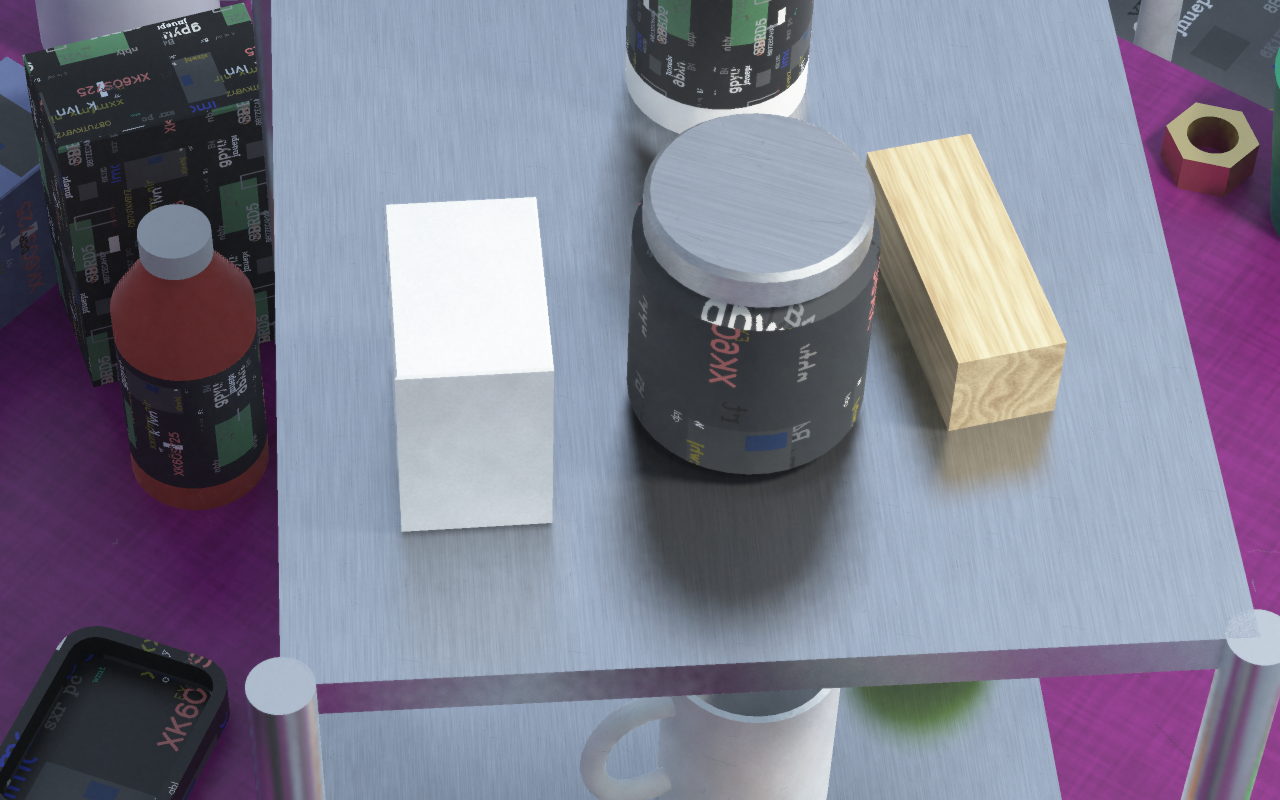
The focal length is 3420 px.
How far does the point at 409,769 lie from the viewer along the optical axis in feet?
4.516

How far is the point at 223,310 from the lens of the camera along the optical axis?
1403 mm

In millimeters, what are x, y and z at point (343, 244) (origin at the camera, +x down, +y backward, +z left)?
(-52, -1136, 99)

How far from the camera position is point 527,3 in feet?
3.976

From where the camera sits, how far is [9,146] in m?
1.509

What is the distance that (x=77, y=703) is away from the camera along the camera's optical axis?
140.8 centimetres

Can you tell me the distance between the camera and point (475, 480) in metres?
1.042

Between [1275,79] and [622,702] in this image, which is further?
[1275,79]

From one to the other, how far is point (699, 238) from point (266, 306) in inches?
21.29

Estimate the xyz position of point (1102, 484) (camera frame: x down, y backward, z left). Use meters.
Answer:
(0.027, -1.078, -0.146)

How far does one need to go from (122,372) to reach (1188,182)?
51.7 cm

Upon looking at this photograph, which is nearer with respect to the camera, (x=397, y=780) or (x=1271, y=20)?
(x=397, y=780)

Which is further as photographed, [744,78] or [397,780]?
[397,780]

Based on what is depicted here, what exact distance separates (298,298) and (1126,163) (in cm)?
28.7

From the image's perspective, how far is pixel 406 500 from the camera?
3.433 ft

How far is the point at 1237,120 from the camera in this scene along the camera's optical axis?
5.307 ft

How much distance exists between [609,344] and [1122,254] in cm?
17.7
